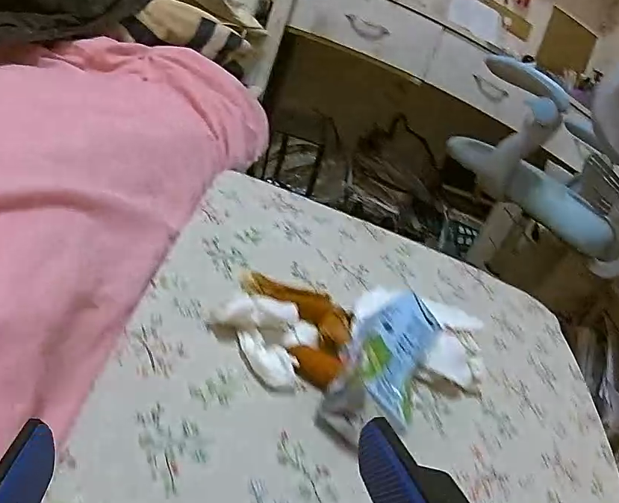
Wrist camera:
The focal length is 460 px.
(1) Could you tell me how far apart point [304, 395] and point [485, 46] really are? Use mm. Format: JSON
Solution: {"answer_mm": 1270}
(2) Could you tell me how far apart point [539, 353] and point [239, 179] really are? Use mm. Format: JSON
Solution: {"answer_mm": 411}
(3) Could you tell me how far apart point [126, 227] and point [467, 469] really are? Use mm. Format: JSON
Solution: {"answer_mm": 317}
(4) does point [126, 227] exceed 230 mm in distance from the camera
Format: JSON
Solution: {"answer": true}
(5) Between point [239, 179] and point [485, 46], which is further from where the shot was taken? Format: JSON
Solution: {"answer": "point [485, 46]"}
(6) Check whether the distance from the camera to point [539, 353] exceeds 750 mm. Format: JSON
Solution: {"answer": false}
